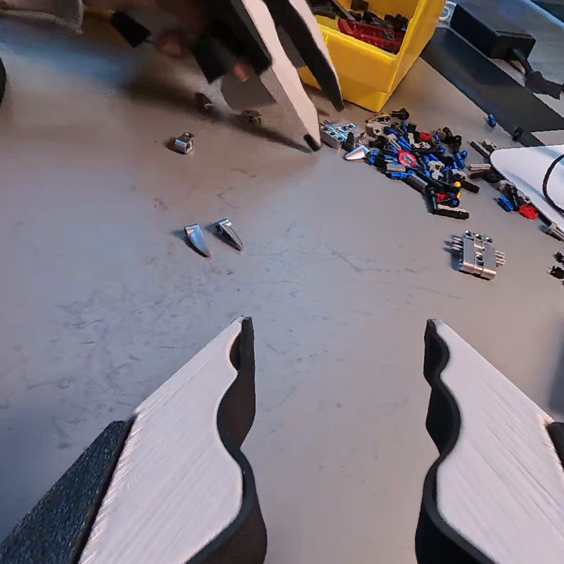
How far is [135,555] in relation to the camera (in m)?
0.063

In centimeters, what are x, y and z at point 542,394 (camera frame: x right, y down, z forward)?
(14.9, 6.4, 22.3)

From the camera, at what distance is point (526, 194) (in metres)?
0.370

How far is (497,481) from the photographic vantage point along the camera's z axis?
0.068 metres

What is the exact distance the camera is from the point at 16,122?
33.5 centimetres

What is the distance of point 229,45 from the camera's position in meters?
0.335

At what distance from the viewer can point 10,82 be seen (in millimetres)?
368

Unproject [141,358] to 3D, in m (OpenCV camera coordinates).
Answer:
(-0.064, 0.039, 0.213)

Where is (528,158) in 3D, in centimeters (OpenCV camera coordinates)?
(23.9, -11.4, 42.0)

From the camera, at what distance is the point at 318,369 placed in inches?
8.65

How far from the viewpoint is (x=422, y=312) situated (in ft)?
0.851

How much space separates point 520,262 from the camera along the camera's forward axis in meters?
0.309
